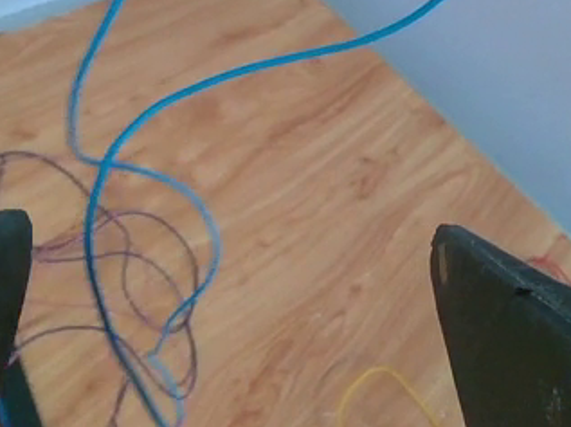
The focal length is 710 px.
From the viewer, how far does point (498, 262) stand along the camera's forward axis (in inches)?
4.70

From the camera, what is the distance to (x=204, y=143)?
57.6cm

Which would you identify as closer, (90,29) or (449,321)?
(449,321)

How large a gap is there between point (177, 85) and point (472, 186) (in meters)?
0.313

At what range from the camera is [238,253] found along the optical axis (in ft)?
1.754

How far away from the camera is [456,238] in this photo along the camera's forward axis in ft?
0.452

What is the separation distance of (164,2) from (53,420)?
39.8 centimetres

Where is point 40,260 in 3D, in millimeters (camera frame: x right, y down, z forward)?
(-161, 31, 455)

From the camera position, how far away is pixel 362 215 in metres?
0.618

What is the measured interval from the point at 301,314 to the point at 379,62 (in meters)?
0.337

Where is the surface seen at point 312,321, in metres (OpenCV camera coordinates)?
(0.019, 0.079, 0.533)

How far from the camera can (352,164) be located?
646 mm

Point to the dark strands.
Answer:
(87, 190)

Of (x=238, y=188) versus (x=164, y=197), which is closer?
(x=164, y=197)

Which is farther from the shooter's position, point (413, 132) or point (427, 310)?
point (413, 132)

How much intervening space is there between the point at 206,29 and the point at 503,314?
0.583 metres

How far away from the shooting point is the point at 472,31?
2.516ft

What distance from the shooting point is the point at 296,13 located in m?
0.734
